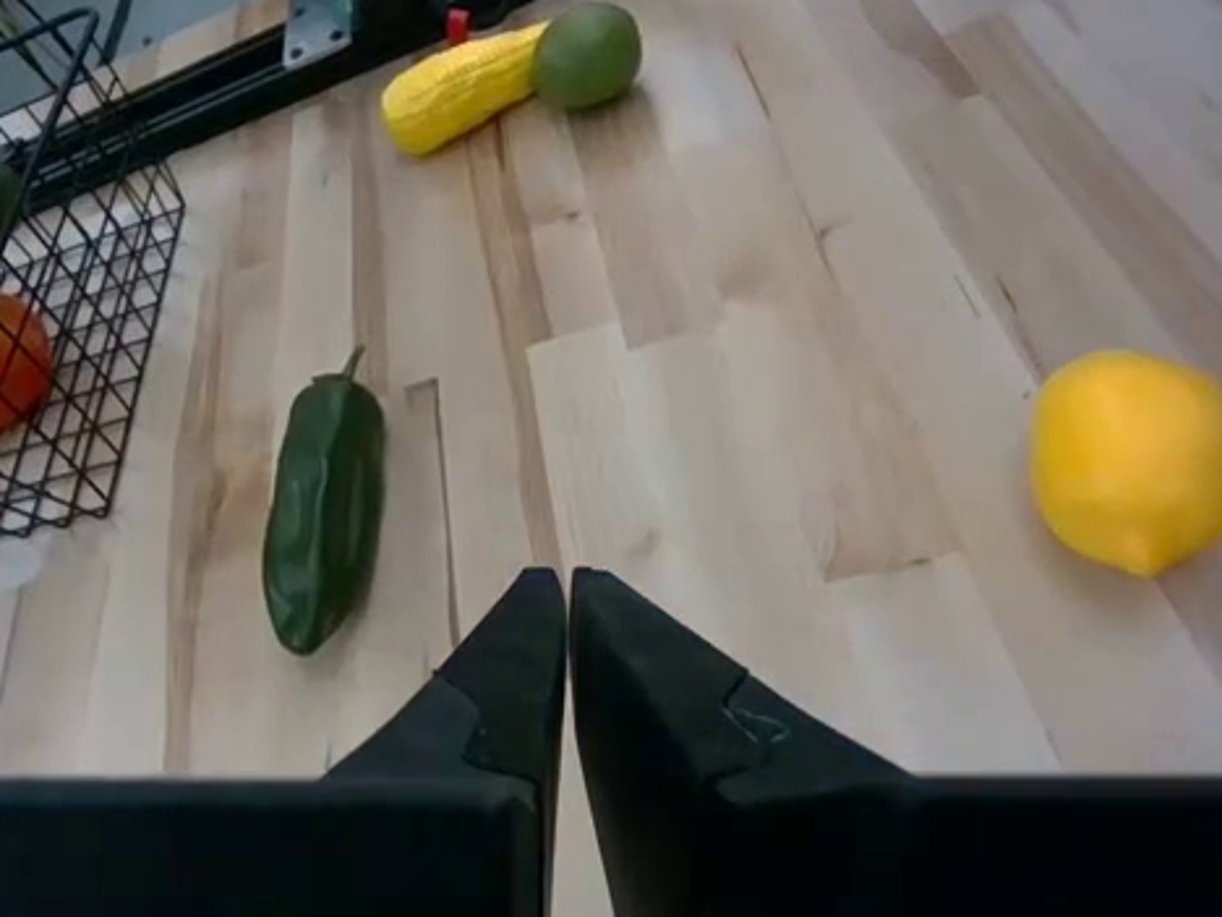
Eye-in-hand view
How wide should I open the fingers to get around the dark green pepper, in metres? Just the number.
0.045
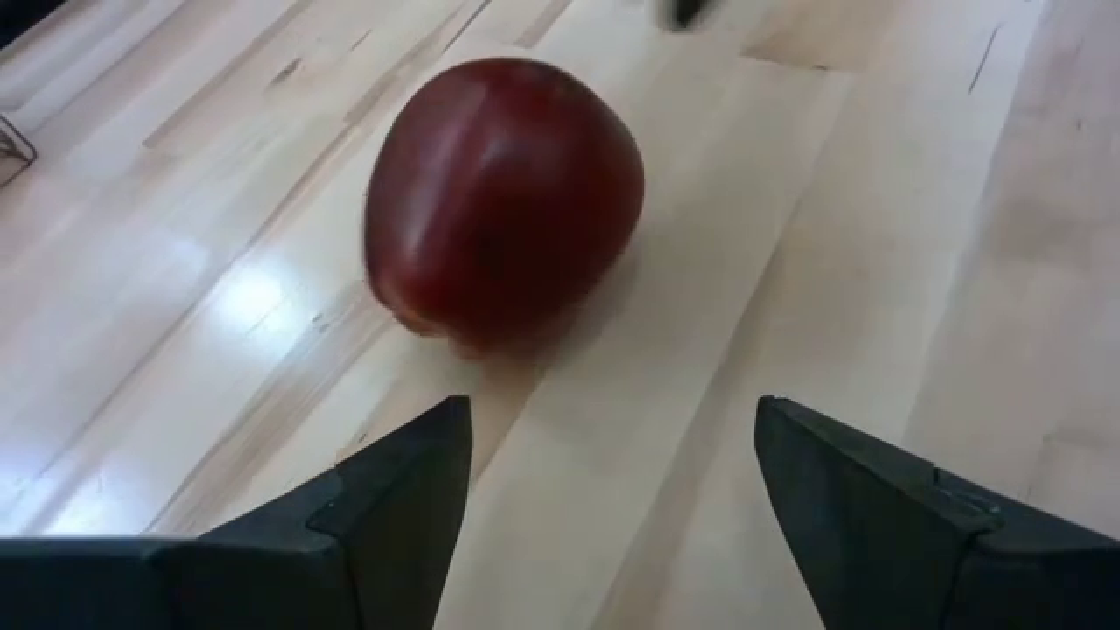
How wide should I open the fingers to get around the apple, in metres? Just the number.
0.066
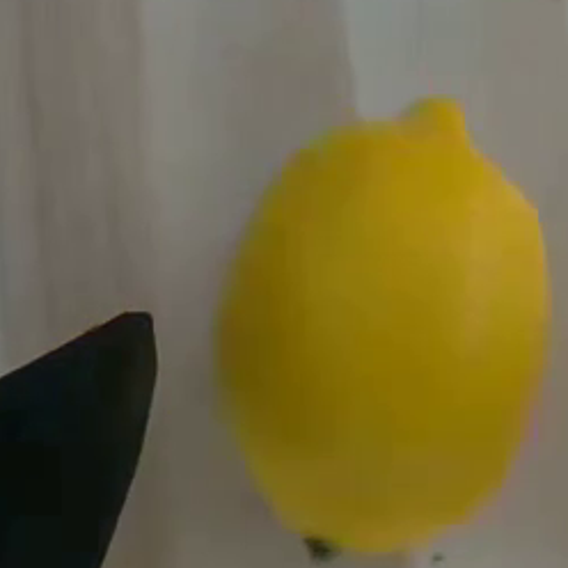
How wide should I open the fingers to get around the lemon, in metres? Just the number.
0.049
